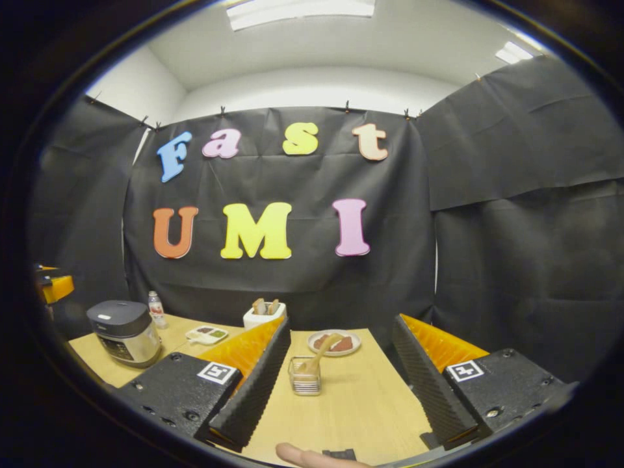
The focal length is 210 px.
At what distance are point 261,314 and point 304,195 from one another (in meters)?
0.68

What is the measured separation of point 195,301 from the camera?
0.92 metres

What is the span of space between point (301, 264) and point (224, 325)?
0.52m

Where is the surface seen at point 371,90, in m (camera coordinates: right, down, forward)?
(0.421, -1.300, 1.237)

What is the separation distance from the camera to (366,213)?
1016mm

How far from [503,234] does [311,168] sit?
3.283ft

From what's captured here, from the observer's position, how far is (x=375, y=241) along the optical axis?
1012 millimetres

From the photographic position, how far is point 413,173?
1058mm

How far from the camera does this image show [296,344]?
690 mm

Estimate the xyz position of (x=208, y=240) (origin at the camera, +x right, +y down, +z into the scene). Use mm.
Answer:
(-526, 36, 976)

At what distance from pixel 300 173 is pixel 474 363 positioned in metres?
1.11

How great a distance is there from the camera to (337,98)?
1.20 metres

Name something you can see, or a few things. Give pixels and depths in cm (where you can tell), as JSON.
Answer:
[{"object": "wooden spoon", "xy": [324, 347], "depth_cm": 44.6}, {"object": "wire chopstick holder", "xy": [306, 377]}, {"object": "cooker", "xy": [124, 331]}]

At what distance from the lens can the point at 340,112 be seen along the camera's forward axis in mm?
1164

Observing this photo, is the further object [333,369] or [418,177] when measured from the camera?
[418,177]

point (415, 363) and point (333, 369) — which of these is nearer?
point (415, 363)

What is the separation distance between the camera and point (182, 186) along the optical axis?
1020mm

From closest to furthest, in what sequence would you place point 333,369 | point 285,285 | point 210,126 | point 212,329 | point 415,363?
point 415,363, point 333,369, point 212,329, point 285,285, point 210,126
